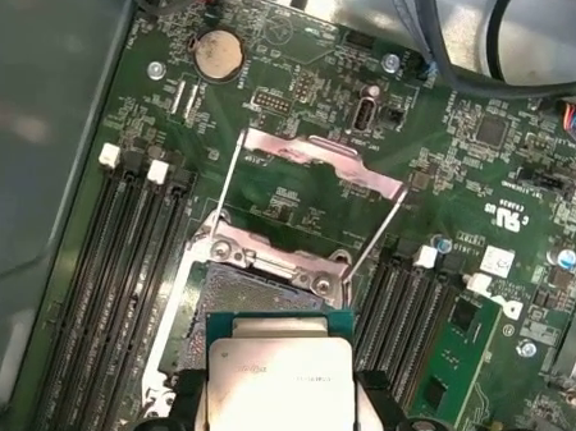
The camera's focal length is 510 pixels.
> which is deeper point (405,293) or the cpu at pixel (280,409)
point (405,293)
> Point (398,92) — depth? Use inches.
8.7
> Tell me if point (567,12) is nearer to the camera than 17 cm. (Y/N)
N
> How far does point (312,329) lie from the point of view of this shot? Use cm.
15.9
